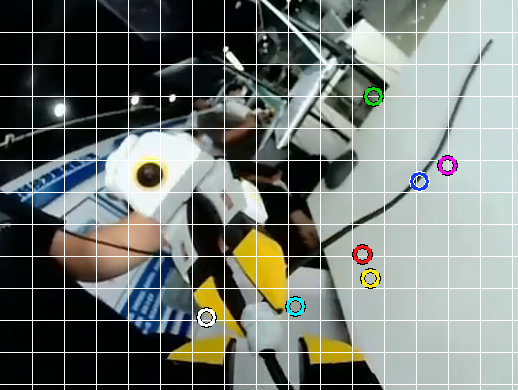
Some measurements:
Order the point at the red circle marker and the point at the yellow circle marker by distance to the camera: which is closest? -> The point at the yellow circle marker.
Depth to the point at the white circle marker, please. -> 305 mm.
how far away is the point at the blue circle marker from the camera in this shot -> 296 mm.
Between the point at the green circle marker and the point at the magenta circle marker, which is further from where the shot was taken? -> The point at the green circle marker.
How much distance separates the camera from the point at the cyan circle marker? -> 338 mm.
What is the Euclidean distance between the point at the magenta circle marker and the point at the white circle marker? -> 372 mm.
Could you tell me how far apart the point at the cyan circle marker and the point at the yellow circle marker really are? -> 116 mm.
